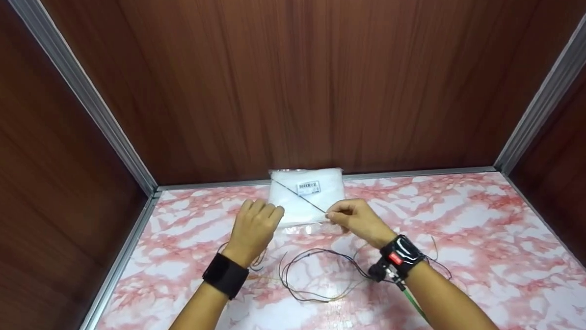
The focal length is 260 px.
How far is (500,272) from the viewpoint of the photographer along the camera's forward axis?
23.50 inches

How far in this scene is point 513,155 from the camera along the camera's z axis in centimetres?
80.9

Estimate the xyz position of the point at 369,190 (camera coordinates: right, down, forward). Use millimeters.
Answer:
(238, 79, 810)

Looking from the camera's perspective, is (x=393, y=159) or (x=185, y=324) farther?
(x=393, y=159)

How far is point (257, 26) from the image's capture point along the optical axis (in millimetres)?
587

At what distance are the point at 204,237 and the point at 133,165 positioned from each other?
34.4 cm

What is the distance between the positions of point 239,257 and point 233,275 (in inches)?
1.30

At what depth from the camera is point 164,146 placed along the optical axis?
0.810 meters

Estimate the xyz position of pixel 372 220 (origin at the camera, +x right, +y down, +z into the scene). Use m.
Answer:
(0.154, 0.106, 0.499)

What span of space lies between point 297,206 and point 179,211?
373mm

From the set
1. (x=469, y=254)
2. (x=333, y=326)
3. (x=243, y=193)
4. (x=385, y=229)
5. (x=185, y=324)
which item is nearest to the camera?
(x=185, y=324)

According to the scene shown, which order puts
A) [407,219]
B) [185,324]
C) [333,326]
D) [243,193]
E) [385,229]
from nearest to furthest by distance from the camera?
[185,324] < [385,229] < [333,326] < [407,219] < [243,193]

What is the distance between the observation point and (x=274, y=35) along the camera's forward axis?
0.600 metres

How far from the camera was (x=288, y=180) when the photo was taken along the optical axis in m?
0.821

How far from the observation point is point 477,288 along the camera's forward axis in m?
0.573

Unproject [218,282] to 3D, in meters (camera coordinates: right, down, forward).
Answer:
(-0.130, 0.205, 0.450)

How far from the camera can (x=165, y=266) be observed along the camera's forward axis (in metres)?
0.671

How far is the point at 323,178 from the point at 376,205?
0.174 metres

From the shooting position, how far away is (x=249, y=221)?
0.500 m

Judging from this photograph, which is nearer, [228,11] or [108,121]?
[228,11]

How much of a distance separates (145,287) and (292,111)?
1.934ft

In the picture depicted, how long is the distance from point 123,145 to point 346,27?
707 millimetres

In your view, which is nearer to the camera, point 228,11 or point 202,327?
point 202,327
